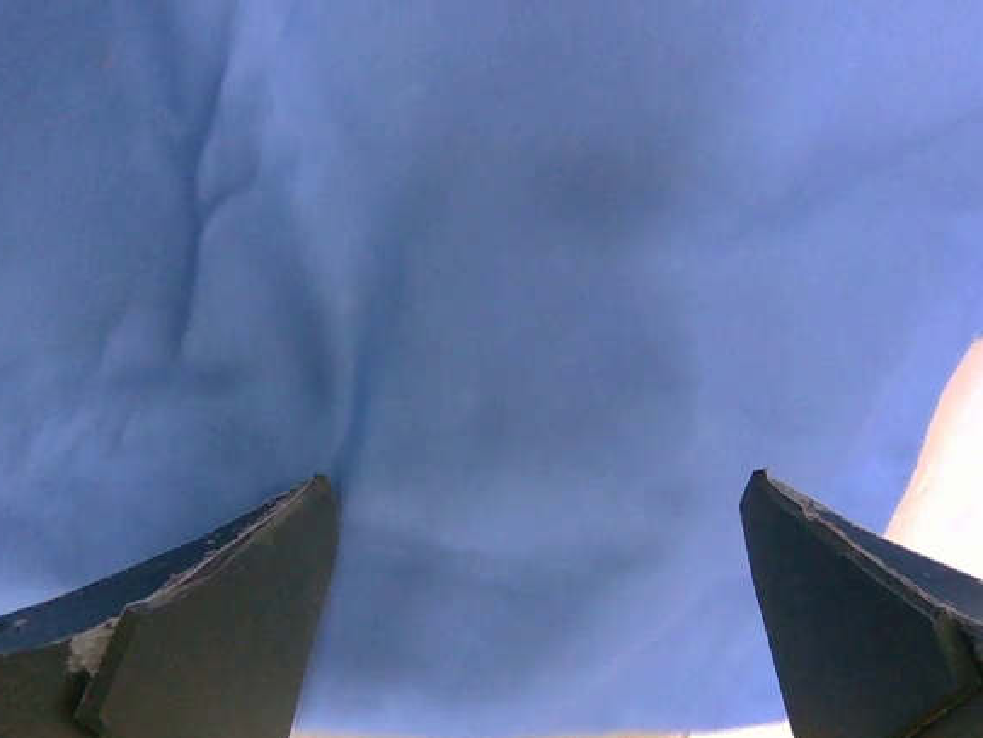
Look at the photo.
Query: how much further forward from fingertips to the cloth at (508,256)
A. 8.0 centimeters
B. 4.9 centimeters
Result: B
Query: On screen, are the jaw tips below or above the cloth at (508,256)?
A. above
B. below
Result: B
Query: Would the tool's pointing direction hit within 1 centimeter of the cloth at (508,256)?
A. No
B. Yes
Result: A
